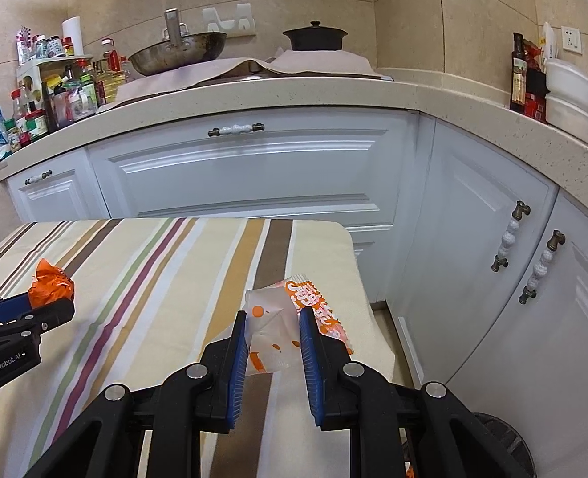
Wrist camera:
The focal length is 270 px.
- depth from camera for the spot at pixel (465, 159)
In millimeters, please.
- 414 millimetres or so.
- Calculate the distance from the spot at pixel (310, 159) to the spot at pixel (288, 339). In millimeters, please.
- My estimate is 515 millimetres.
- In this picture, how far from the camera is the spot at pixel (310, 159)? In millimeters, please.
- It's 594 millimetres away.
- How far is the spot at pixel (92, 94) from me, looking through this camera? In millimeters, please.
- About 602 millimetres from the camera.
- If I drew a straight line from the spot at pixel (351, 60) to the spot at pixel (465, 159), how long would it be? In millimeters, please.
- roughly 408 millimetres
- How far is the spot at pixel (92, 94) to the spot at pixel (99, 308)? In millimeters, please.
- Straight line: 781 millimetres.
